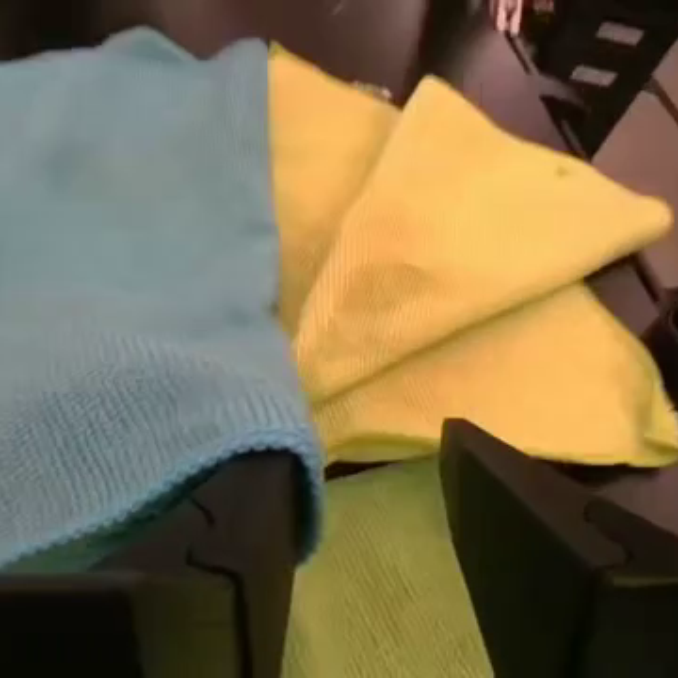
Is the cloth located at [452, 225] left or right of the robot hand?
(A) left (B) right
(B)
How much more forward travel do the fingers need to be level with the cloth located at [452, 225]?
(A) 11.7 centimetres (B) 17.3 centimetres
(B)
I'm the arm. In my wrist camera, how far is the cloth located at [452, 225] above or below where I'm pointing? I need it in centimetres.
1.3 centimetres up
